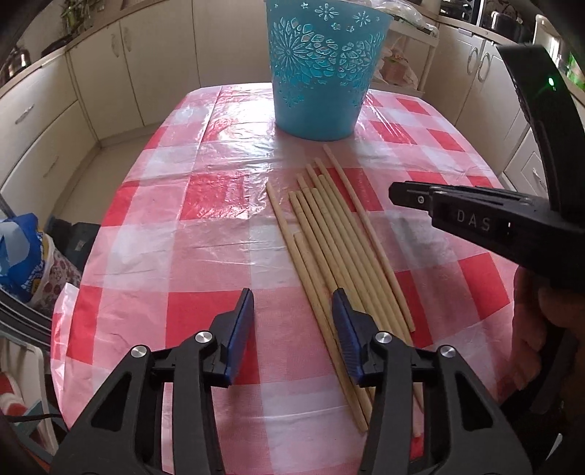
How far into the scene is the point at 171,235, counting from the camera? Its depth is about 14.9 centimetres.
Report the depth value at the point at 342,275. I'd say 14.1 centimetres.
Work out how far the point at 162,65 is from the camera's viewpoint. I'd say 67.8 centimetres.
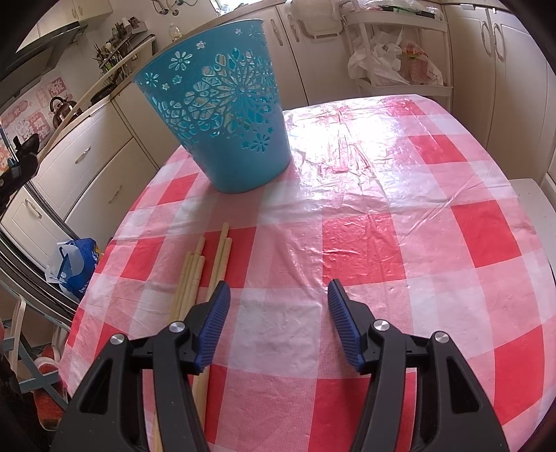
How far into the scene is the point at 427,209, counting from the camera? Its depth is about 13.6 centimetres.
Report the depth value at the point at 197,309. I'd say 9.3 centimetres.
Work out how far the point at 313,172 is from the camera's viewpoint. I'd say 20.3 centimetres.
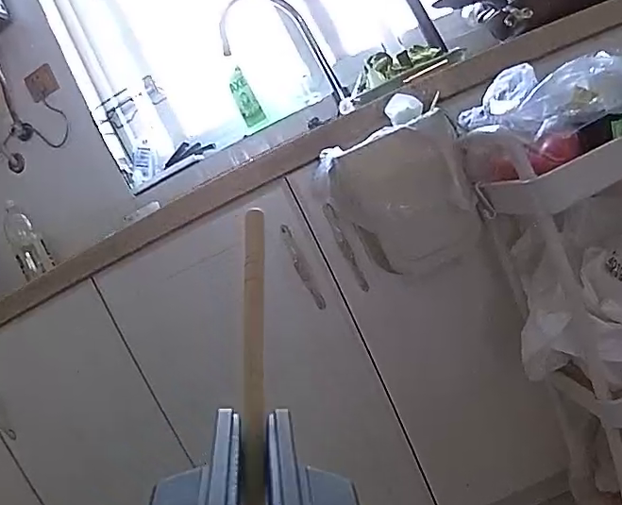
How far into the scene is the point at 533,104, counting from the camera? Its depth is about 58.9 centimetres.
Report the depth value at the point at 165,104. I'd say 149.5 centimetres.
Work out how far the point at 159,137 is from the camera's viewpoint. I'd say 150.6 centimetres.
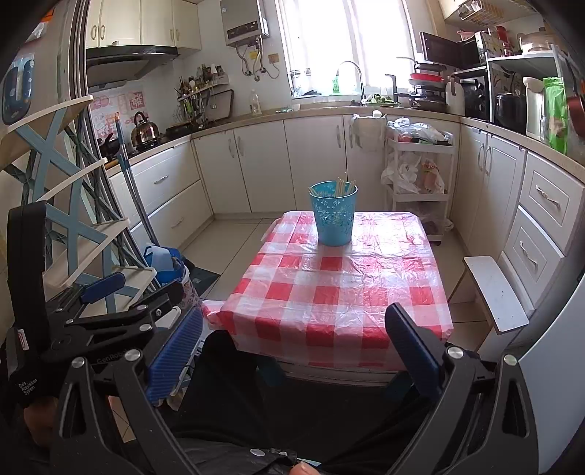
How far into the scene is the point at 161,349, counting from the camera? Its depth is about 7.3 centimetres.
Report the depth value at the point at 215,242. I'd say 158.2 centimetres.
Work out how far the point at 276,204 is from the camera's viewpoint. I'd say 163.5 centimetres.
